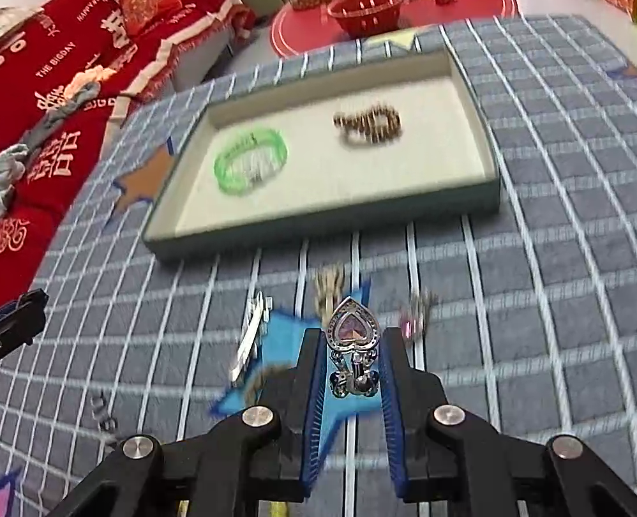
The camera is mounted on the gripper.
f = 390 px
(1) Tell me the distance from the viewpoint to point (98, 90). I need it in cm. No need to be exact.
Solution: 121 centimetres
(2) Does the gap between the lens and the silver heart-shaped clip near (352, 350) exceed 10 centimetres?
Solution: yes
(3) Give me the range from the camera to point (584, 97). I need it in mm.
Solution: 293 millimetres
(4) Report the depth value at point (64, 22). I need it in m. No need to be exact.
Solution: 1.50 metres
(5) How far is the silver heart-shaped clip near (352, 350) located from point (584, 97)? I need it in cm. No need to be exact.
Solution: 35 centimetres
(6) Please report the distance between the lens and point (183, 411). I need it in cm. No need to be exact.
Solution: 25 centimetres
